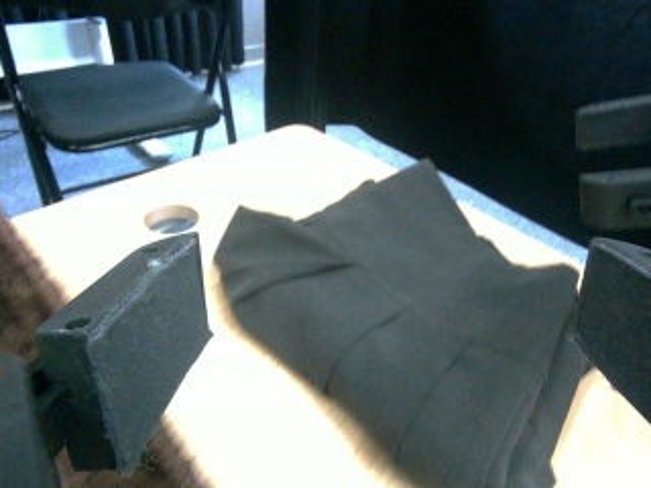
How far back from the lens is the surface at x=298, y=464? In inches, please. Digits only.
10.0

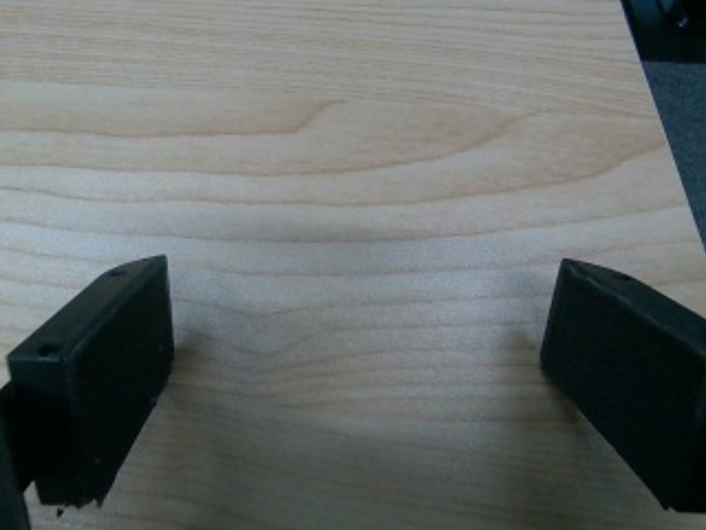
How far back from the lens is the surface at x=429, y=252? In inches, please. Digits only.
4.6

